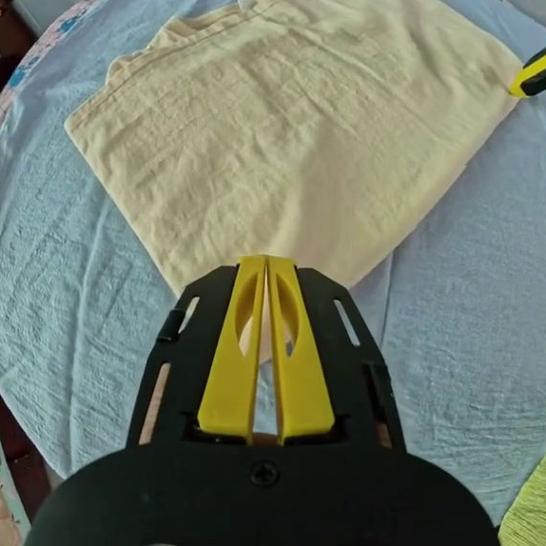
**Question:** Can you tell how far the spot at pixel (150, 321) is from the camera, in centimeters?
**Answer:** 22.0

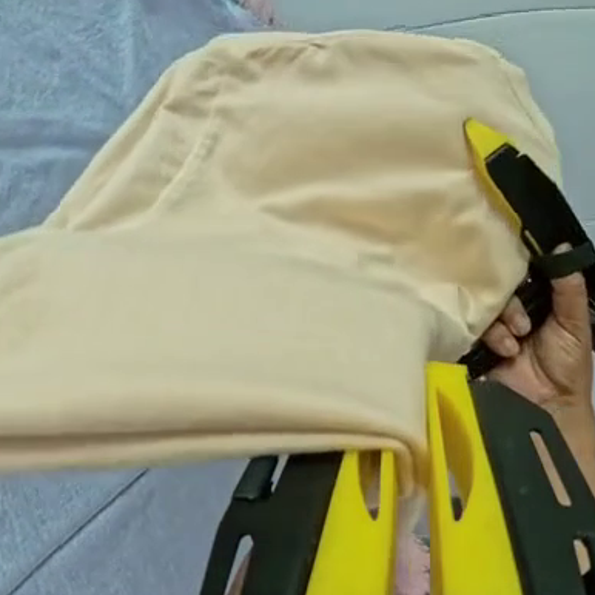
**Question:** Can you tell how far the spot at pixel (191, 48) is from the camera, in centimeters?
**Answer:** 54.3

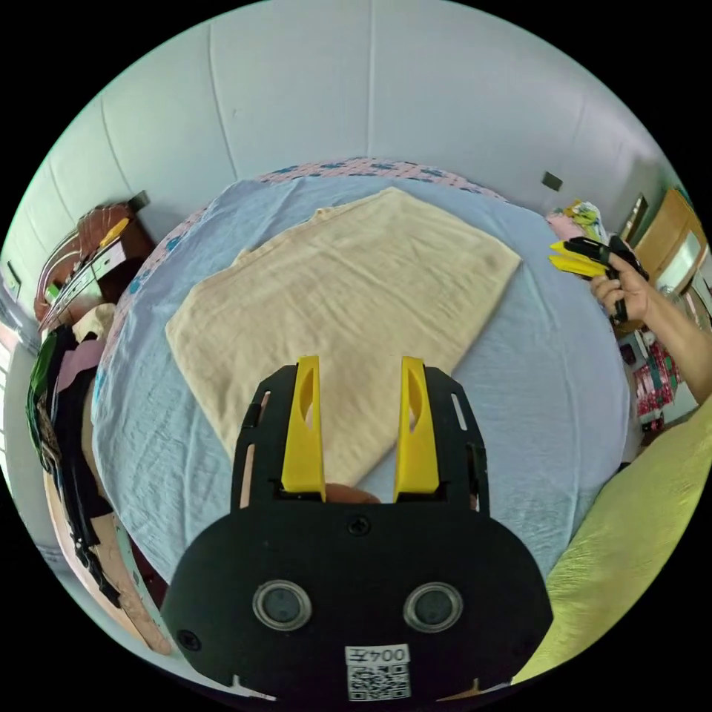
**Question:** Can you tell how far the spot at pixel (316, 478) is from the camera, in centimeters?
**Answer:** 6.2

